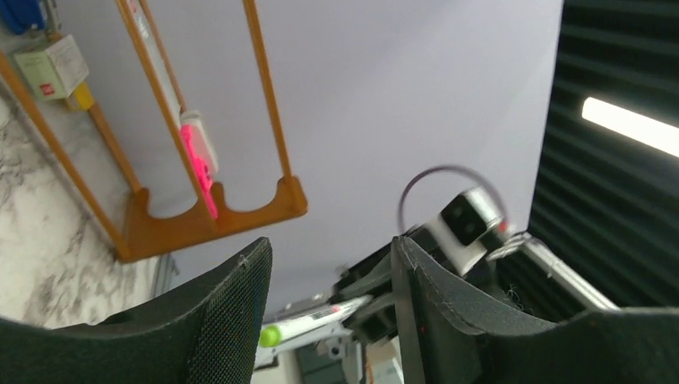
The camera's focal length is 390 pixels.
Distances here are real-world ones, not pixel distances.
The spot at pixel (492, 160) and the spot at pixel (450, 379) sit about 101.4 centimeters from each other.
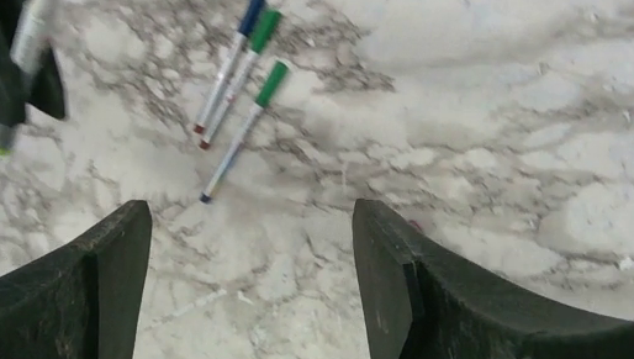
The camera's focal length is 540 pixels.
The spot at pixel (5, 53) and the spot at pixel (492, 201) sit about 30.3 centimeters from each other.
